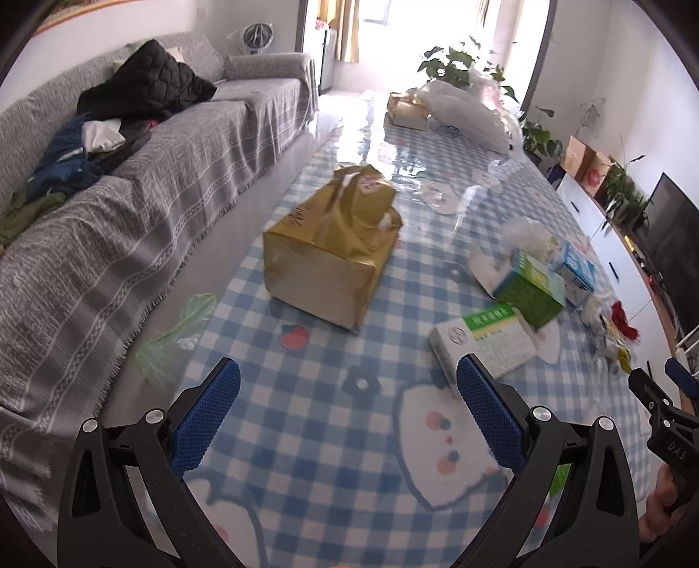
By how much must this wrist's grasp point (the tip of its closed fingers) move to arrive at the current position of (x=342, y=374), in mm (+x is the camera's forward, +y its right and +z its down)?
(67, -4, 31)

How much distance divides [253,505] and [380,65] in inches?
143.20

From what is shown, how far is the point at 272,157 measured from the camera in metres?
1.23

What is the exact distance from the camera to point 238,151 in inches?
37.76

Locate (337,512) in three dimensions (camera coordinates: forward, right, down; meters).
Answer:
(0.132, -0.006, 0.149)

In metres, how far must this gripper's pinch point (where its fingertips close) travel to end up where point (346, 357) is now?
0.08

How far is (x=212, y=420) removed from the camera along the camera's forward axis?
7.9 cm

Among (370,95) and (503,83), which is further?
(370,95)

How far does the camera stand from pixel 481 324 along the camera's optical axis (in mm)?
211

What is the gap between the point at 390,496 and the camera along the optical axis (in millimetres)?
141

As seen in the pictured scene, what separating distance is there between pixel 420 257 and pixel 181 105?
3.675 ft

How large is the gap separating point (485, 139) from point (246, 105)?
3.096 feet

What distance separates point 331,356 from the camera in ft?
0.67

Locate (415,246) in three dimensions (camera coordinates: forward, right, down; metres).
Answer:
(0.298, 0.078, -0.047)

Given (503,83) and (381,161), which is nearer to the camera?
(381,161)

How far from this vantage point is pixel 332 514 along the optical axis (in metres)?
0.13

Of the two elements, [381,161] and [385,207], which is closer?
[385,207]

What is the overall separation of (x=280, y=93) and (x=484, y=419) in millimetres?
1480

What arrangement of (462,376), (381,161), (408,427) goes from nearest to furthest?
(462,376)
(408,427)
(381,161)

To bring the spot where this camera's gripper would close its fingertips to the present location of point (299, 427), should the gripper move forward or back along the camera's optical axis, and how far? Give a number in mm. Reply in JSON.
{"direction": "forward", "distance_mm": 37}

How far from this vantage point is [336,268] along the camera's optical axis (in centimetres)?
18.7

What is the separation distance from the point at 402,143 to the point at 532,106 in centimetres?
193.2

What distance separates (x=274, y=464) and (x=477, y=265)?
29.0cm

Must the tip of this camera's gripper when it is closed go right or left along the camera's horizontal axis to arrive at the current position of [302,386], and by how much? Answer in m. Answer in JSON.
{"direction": "left", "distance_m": 0.032}

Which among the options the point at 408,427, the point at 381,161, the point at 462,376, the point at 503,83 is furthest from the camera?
the point at 503,83

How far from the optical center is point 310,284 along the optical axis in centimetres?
20.3

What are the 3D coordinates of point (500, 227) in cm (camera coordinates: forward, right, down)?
(35.5, 23.4, -9.0)
